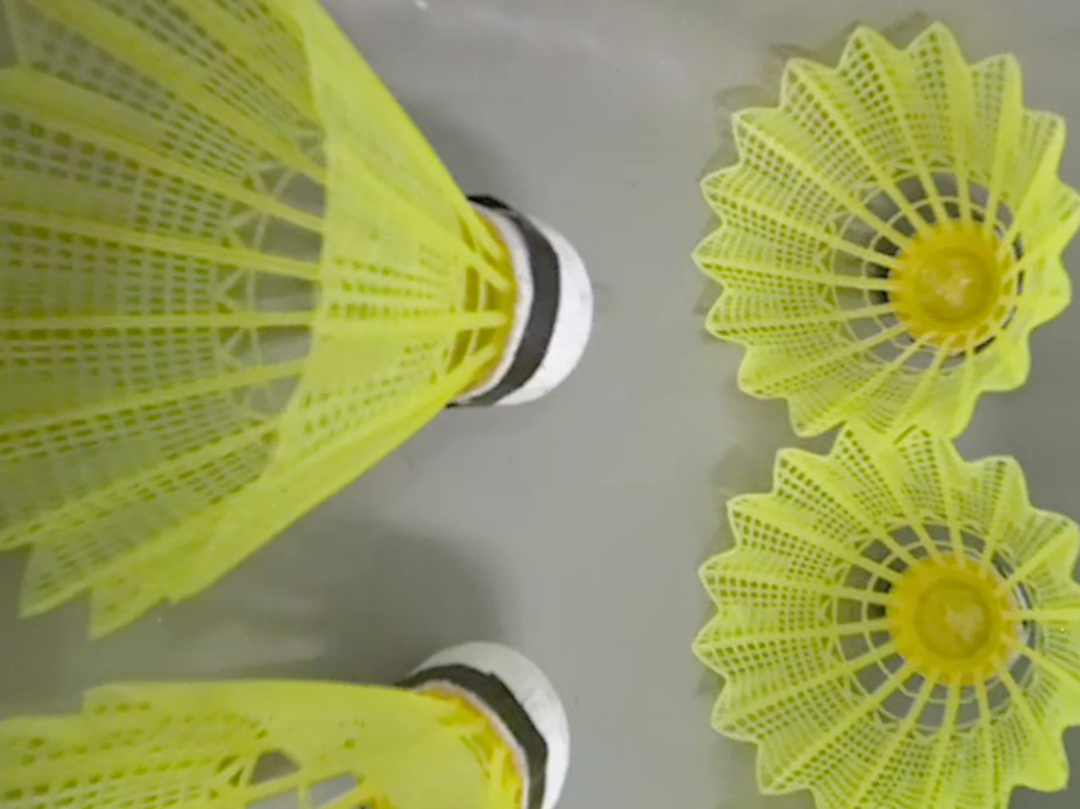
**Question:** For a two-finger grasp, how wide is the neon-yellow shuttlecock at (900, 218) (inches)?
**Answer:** 2.3 inches

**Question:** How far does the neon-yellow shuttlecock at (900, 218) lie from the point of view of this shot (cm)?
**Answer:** 19.9 centimetres from the camera.

